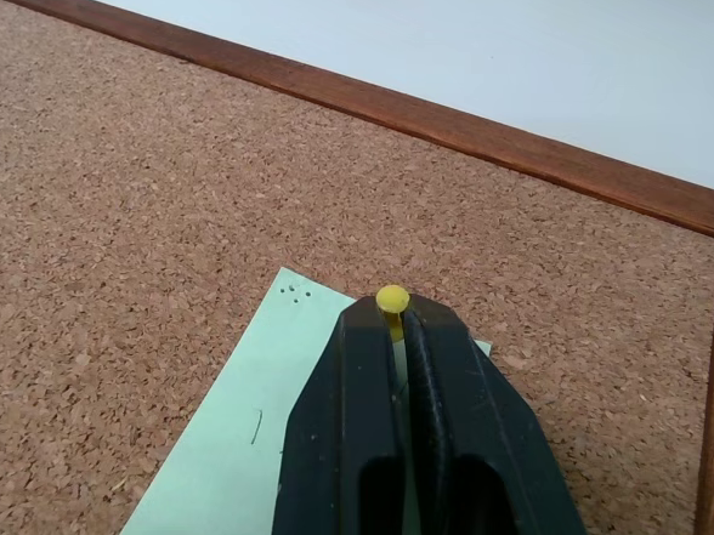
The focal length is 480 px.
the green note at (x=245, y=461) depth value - 87 mm
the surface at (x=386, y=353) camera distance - 76 mm
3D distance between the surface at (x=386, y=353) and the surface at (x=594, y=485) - 48 mm
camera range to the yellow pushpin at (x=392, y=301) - 93 mm
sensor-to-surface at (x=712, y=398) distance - 98 mm
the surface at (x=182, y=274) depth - 114 mm
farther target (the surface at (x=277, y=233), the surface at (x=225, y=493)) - the surface at (x=277, y=233)
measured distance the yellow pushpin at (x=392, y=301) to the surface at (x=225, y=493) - 46 mm
